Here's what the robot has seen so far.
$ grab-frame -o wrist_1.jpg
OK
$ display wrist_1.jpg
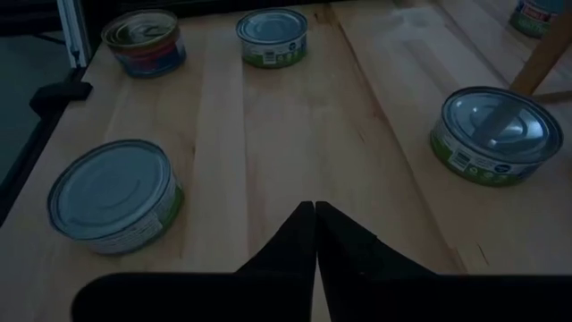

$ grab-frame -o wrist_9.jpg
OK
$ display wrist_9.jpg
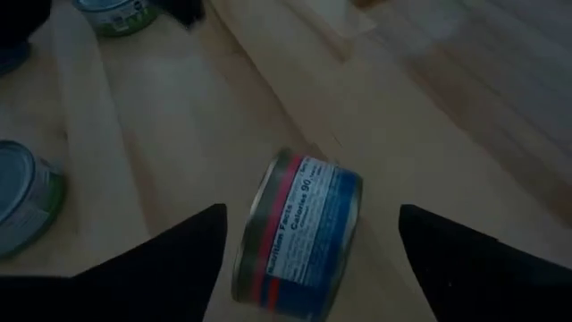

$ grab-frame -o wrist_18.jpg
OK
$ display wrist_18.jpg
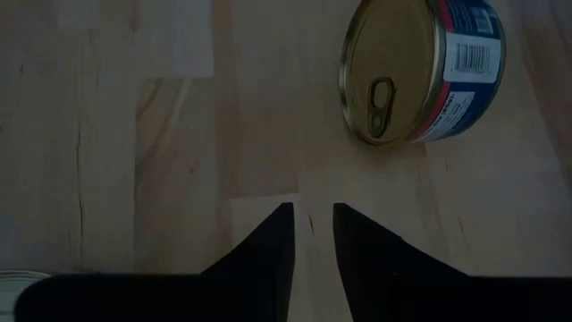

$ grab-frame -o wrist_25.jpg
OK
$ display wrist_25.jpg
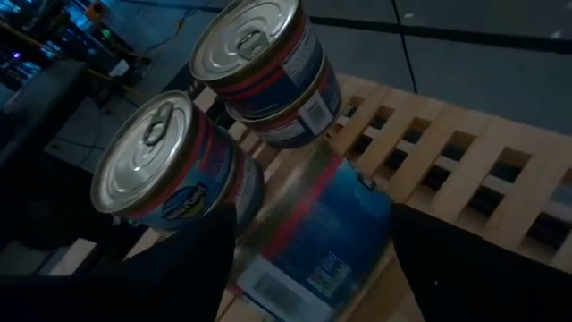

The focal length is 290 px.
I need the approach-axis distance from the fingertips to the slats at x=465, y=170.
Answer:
Roughly 51 millimetres.
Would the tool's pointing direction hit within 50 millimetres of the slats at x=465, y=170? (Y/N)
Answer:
N.
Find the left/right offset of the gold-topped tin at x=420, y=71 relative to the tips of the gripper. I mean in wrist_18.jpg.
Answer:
Right: 51 millimetres.
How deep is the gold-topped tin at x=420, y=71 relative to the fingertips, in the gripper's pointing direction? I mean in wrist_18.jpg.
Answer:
Roughly 45 millimetres.
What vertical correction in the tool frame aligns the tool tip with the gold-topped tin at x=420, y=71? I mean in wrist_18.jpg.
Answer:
Up: 48 millimetres.
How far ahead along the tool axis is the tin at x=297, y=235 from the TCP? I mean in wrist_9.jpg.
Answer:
Roughly 6 millimetres.
